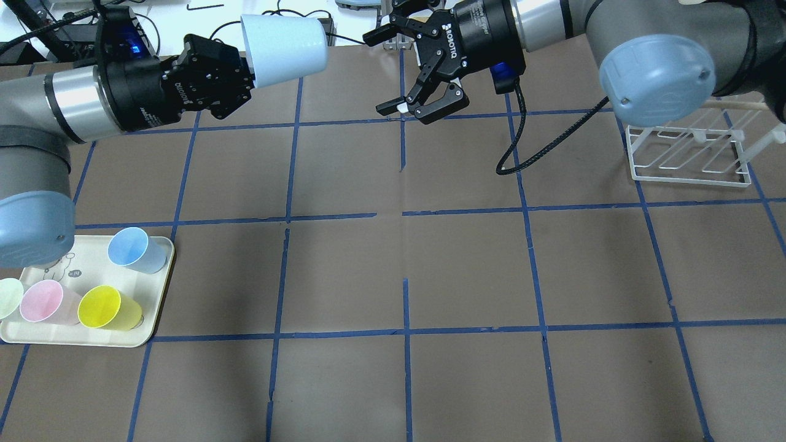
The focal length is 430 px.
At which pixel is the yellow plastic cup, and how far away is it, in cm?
(101, 306), 79.6 cm
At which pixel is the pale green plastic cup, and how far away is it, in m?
(11, 293), 0.801 m
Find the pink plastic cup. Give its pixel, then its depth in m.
(47, 301), 0.804 m
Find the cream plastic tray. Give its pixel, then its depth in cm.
(147, 290), 84.1 cm
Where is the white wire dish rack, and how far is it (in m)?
(691, 153), 0.852 m
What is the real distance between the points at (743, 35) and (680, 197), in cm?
61.7
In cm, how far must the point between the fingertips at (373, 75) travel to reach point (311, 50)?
8.2
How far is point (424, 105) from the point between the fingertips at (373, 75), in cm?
8.6
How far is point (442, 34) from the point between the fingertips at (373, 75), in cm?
9.6
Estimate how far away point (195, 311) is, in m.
0.825
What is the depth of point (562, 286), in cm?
80.5
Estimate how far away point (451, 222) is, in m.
0.869
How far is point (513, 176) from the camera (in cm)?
90.5
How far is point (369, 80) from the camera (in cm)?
103.7
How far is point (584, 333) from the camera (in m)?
0.768
